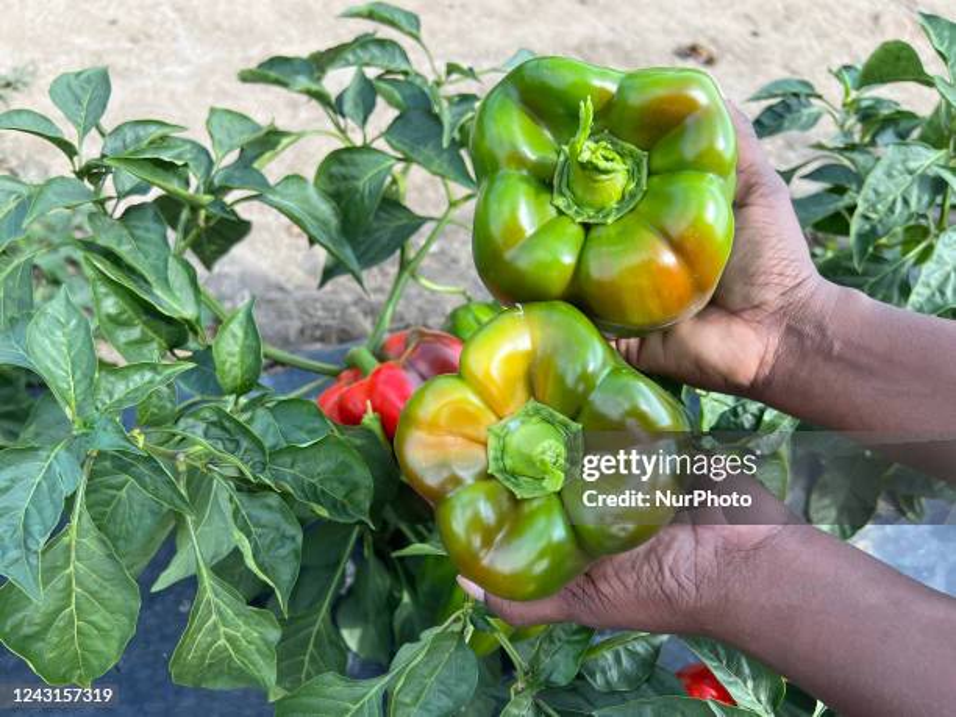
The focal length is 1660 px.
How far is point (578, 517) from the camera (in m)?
0.53
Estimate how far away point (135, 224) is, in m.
0.57
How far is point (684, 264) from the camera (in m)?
0.55
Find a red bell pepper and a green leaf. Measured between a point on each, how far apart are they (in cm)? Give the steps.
Red bell pepper: pixel (389, 377), depth ≈ 65.6 cm
Green leaf: pixel (316, 613), depth ≈ 62.7 cm
Gap across the image ≈ 9.3 cm
Depth gap = 65.6 − 62.7 = 2.9 cm
Total distance = √(gap across the image² + depth gap²) = √(9.3² + 2.9²) = 9.7 cm
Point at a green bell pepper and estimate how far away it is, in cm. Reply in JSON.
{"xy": [530, 449], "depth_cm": 52.2}
